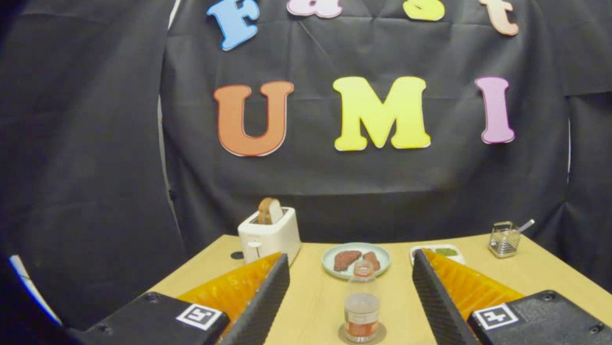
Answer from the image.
Which of the white toaster @ x=269, y=234 or the coaster @ x=381, y=332 is the shorter distance from the camera? Reply in plain English.
When the white toaster @ x=269, y=234 and the coaster @ x=381, y=332 are compared by distance to the camera, the closer is the coaster.
How far away does the spot at pixel x=327, y=293 sit from the point where this was shot? Reply in plain English.
The spot at pixel x=327, y=293 has a depth from the camera of 21.9 in.
Between the spot at pixel x=228, y=43 and the spot at pixel x=465, y=131, which is at greater depth? Reply in plain English.
Between the spot at pixel x=228, y=43 and the spot at pixel x=465, y=131, the more distant from the lens is the spot at pixel x=228, y=43.
The spot at pixel x=205, y=203 is how far from the camera? Reply in plain English.
The distance from the camera to the spot at pixel x=205, y=203 comes out to 40.1 in.
Estimate how far from the lens the spot at pixel x=317, y=162 is. Reply in plain English.
The spot at pixel x=317, y=162 lies at roughly 35.1 in from the camera.
